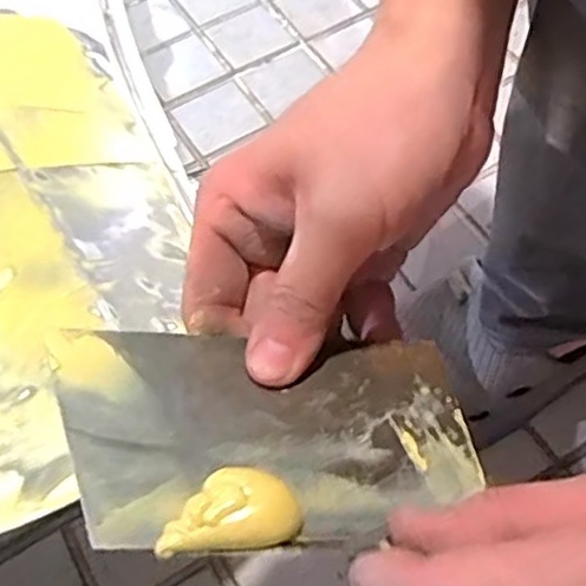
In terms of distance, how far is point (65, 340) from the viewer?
246mm

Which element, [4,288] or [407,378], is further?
[4,288]

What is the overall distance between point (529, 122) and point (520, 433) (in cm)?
26.3

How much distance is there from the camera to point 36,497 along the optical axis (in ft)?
1.17

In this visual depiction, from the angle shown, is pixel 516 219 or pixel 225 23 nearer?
pixel 516 219

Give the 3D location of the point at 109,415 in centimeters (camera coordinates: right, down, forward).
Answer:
(-5.4, 3.6, 23.0)

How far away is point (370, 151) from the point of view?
0.765ft

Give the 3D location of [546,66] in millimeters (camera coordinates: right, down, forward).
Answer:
(99, -89, 299)

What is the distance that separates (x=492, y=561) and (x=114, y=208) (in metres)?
0.33

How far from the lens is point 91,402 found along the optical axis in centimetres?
23.2

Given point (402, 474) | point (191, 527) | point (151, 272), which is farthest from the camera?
point (151, 272)

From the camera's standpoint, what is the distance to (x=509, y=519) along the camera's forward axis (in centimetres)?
20.1

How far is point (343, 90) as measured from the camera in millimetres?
244

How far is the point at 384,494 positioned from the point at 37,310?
0.795 ft

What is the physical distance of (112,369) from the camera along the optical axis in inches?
9.51

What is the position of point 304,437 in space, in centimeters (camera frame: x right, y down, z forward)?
(0.4, 4.5, 23.9)

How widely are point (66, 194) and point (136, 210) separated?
4.0 centimetres

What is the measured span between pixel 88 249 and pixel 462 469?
0.26 metres

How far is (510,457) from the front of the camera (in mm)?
516

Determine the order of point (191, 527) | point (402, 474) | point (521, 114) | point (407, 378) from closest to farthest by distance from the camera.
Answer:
point (191, 527)
point (402, 474)
point (407, 378)
point (521, 114)

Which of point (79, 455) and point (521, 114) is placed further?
point (521, 114)

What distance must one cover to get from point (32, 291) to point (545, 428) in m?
0.34

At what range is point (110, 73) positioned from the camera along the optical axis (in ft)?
1.71
